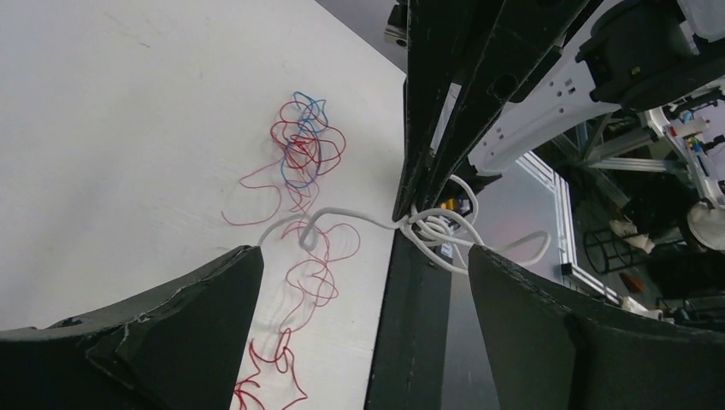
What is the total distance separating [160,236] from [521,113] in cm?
44.8

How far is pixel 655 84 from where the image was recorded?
1.140 ft

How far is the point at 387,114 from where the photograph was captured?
678 millimetres

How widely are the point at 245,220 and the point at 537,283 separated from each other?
1.301 ft

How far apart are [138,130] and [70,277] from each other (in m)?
0.167

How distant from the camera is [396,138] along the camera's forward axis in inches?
26.40

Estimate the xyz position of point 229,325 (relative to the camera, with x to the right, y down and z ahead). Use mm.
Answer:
(-43, 37, 116)

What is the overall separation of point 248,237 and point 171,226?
0.084m

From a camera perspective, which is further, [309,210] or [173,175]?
[309,210]

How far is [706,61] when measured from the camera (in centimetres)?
32.1

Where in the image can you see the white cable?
(438, 229)

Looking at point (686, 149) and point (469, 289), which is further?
point (686, 149)

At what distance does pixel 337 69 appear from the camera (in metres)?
0.635

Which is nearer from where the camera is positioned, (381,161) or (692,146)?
(381,161)

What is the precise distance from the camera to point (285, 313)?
1.440 ft

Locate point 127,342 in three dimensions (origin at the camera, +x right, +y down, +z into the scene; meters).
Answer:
(-0.044, 0.025, 0.067)

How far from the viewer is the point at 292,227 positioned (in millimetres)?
484

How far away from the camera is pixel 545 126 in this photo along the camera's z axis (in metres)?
0.449
